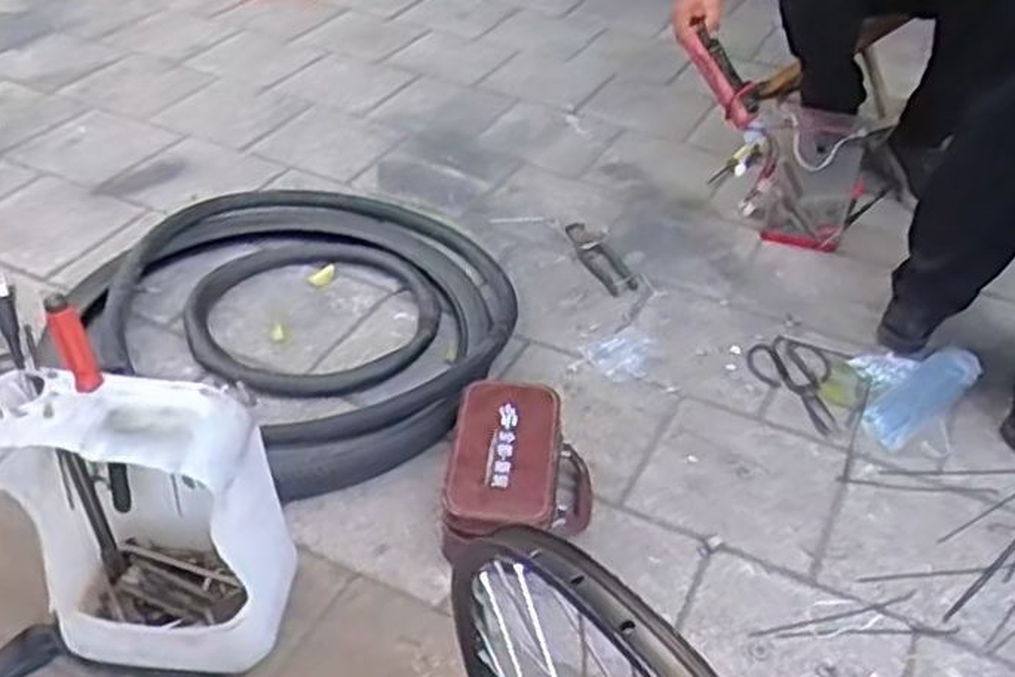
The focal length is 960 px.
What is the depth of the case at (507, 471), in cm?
119.3
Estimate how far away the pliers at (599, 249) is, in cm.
164.2
